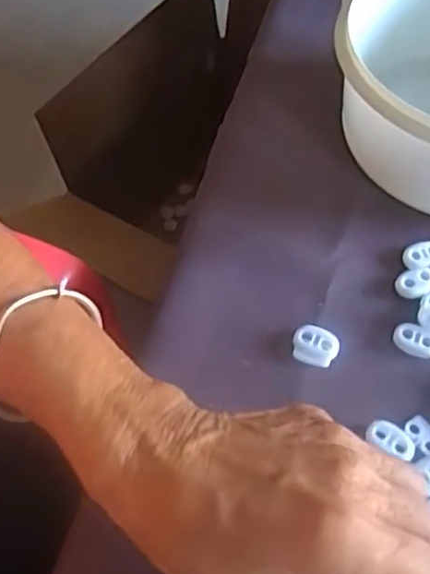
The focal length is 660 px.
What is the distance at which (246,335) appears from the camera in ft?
1.099

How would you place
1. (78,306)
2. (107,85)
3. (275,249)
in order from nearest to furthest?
1. (78,306)
2. (275,249)
3. (107,85)

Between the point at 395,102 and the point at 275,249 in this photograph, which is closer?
the point at 395,102

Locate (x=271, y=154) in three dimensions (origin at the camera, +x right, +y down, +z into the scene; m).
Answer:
(0.035, -0.081, 0.401)

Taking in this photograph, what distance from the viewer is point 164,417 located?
0.246 metres

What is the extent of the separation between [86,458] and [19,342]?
54 mm

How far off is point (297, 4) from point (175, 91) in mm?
480

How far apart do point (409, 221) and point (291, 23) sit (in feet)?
0.634

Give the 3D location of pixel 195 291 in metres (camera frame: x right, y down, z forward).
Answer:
(-0.010, 0.002, 0.350)

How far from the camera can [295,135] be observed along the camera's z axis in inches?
15.93

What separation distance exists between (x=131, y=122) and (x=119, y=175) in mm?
77

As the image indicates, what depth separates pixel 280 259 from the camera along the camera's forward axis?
0.356 metres

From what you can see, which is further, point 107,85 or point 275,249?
point 107,85

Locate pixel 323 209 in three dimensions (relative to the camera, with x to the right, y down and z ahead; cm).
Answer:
(6.2, -4.4, 37.4)

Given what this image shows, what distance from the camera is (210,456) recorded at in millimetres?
231

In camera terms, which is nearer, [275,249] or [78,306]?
[78,306]

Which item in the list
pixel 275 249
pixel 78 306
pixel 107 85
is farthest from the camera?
pixel 107 85

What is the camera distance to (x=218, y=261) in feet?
1.176

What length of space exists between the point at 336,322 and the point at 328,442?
0.108 metres

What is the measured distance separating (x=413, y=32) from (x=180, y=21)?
1.783 feet

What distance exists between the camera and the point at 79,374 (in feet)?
0.830

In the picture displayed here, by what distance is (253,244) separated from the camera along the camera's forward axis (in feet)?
1.189

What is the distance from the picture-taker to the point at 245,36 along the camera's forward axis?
0.914m
